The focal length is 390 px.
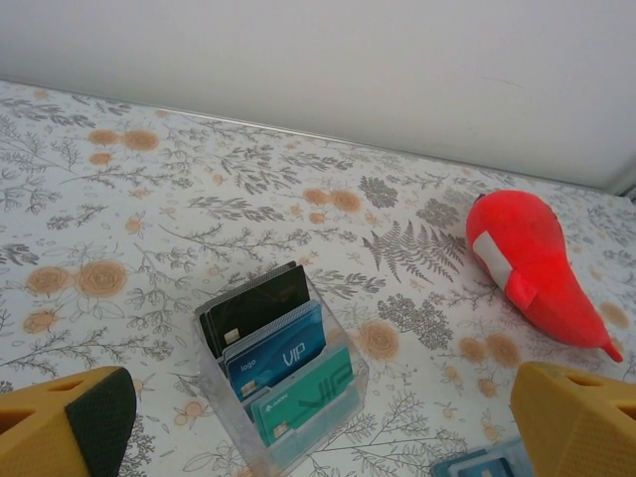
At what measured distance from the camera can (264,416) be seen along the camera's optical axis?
0.869ft

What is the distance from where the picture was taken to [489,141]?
704 mm

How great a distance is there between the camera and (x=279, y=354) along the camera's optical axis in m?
0.291

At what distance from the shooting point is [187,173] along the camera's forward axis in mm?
459

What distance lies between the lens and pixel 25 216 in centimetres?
36.2

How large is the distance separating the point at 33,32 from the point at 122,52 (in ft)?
0.343

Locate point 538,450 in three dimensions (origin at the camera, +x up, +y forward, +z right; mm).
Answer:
(-46, 84, 49)

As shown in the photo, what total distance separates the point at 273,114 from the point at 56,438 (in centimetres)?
59.5

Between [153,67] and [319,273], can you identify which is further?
[153,67]

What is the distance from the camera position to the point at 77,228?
0.370 m

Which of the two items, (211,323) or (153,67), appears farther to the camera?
(153,67)

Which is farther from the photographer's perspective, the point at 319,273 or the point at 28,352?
the point at 319,273

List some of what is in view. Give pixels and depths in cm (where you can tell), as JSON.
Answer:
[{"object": "clear card stand", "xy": [214, 373]}, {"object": "teal card", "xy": [303, 397], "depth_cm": 28.7}]

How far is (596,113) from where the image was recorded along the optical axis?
68.3cm

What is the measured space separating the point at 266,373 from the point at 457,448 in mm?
185

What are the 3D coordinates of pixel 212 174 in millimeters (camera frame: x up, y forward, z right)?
(77, 470, -122)

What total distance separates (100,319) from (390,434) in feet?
0.850

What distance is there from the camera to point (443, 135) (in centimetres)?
68.3
